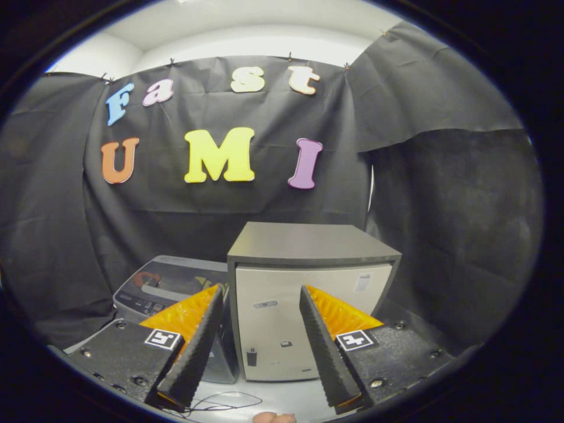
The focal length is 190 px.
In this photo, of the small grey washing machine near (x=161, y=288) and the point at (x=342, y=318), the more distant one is the small grey washing machine near (x=161, y=288).
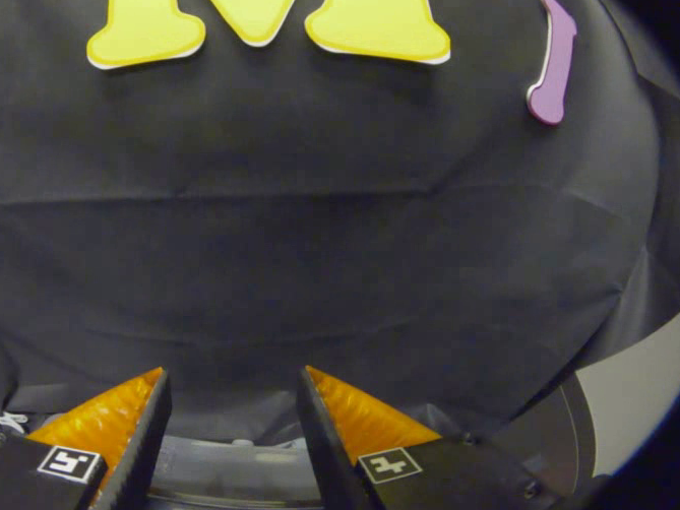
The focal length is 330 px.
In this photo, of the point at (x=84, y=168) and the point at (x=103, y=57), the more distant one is the point at (x=84, y=168).
